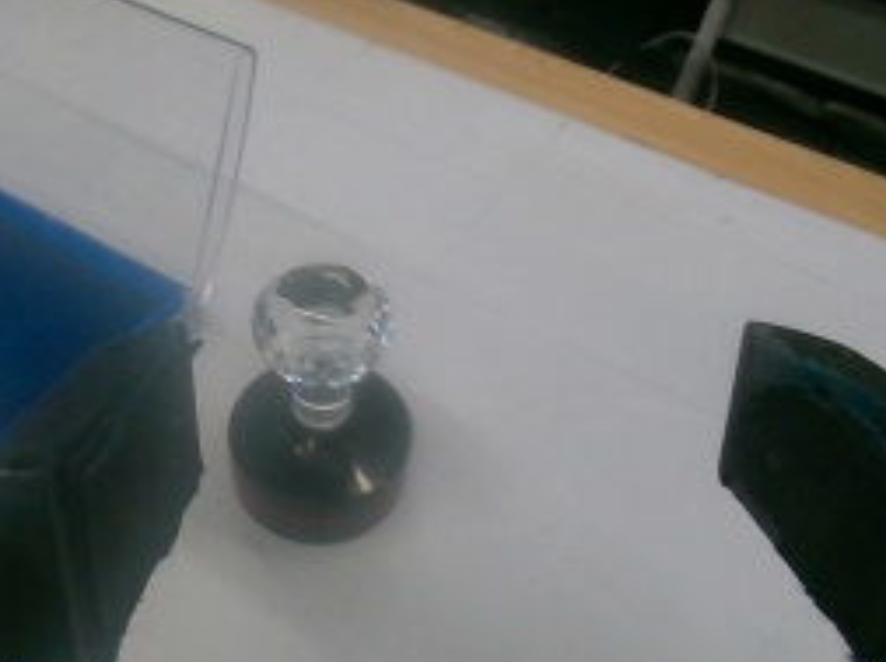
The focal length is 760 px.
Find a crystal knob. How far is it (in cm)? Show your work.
Location: (323, 320)
Edges: (255, 309), (370, 370)
Span in pixels = sqrt((370 - 255)**2 + (370 - 309)**2) = 130 px
True span ~ 3.1 cm
Depth = focal length * true span / span in pixels = 760 * 3.1 / 130 = 18.1 cm
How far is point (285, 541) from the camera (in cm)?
21.7
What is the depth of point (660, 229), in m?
0.33
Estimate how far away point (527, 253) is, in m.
0.31
